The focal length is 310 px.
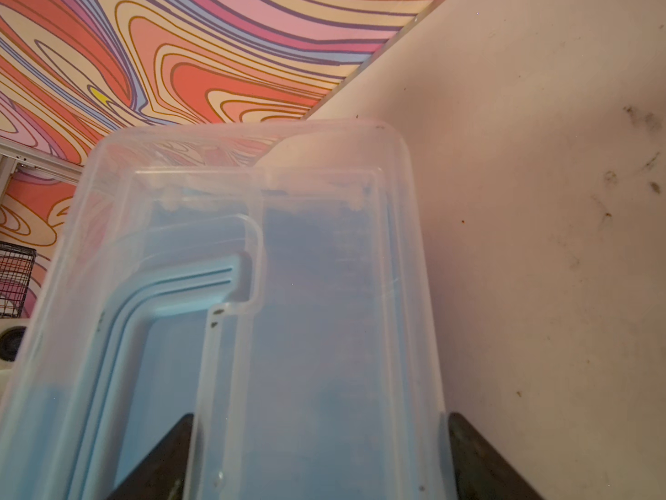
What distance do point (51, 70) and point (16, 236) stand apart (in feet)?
1.249

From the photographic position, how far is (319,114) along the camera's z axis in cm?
37.3

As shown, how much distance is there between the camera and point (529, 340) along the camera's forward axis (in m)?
0.148

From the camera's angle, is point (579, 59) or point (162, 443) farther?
point (579, 59)

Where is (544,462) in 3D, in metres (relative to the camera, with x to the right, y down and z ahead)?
(0.088, 0.083, 0.132)

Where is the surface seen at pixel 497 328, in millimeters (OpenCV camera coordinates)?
(82, 38, 159)

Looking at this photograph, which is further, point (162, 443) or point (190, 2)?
point (190, 2)

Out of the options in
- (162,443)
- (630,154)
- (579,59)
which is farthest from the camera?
(579,59)

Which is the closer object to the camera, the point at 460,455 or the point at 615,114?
the point at 460,455

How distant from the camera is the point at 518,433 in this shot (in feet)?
0.463

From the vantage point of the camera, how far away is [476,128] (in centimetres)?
20.0

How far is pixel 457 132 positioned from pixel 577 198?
85 millimetres

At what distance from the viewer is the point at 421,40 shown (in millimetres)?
263

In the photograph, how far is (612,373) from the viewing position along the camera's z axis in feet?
0.406

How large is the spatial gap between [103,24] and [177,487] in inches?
18.91

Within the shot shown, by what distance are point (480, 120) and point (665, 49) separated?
7.7 cm

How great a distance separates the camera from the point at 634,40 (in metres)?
0.149

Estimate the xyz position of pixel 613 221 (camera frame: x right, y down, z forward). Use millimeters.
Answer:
(118, -11, 137)

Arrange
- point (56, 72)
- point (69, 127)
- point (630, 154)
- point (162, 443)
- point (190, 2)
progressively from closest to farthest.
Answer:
point (162, 443) < point (630, 154) < point (190, 2) < point (56, 72) < point (69, 127)

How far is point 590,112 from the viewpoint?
0.154 metres

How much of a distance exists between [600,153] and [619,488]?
0.417ft

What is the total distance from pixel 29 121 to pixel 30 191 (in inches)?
6.45

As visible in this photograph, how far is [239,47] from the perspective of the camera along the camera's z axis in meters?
0.363
